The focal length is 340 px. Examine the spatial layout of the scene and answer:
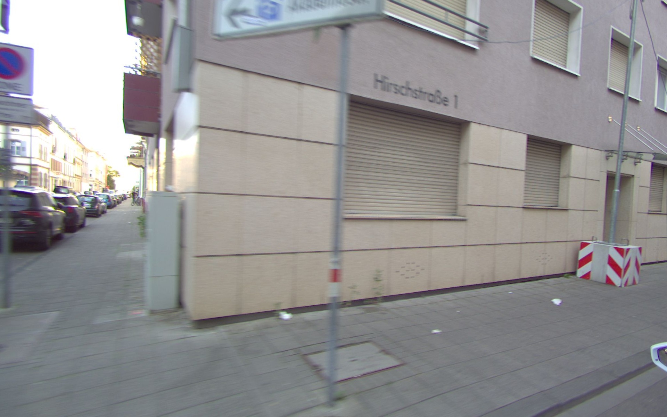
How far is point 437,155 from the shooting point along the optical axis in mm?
5706

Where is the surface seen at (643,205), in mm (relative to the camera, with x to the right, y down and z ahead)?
(9037, -161, 10064)

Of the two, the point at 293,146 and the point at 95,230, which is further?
the point at 95,230

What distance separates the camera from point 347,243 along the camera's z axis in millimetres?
4616

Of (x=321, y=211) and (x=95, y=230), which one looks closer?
(x=321, y=211)

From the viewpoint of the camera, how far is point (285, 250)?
420cm

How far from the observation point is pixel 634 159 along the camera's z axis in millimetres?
8870

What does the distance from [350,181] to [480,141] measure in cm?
263

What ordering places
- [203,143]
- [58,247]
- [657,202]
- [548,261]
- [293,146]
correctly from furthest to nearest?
[657,202] > [58,247] > [548,261] > [293,146] > [203,143]

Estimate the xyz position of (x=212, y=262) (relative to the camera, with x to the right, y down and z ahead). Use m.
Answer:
(-1.35, 0.53, 3.72)

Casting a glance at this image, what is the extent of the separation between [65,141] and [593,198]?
80482mm

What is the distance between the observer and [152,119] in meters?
8.43

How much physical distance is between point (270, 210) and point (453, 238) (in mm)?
3215

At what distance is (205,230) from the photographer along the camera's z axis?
12.2ft

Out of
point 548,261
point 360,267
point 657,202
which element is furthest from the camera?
point 657,202

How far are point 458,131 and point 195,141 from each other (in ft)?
14.1

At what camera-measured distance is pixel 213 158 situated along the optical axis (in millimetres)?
3728

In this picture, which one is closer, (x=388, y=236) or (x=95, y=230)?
(x=388, y=236)

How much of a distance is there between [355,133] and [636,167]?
893cm

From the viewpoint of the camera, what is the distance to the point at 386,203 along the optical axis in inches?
207

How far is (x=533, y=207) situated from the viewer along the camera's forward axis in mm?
6746

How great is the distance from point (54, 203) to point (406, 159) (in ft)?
38.6

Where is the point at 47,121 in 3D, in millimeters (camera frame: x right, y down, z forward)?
(-3771, -1129, 4474)
